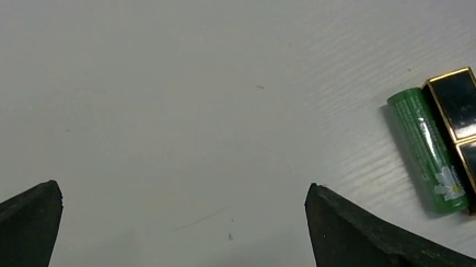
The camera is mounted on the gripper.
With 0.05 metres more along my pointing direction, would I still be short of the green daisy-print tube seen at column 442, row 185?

no

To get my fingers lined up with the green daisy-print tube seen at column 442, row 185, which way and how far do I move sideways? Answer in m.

right 0.130 metres

